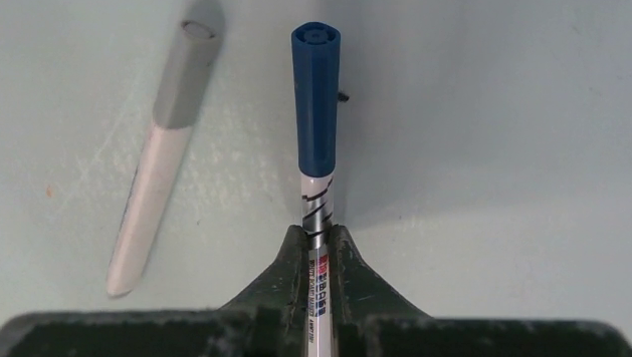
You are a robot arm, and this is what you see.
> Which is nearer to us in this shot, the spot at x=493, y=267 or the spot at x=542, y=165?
The spot at x=542, y=165.
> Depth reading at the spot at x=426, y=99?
12.4 cm.
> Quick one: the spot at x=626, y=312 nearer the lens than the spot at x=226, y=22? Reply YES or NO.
NO.
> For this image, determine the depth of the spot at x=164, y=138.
13.2 cm.
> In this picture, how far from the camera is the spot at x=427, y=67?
11.9 cm.
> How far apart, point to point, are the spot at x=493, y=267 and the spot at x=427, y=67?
7.9 cm.
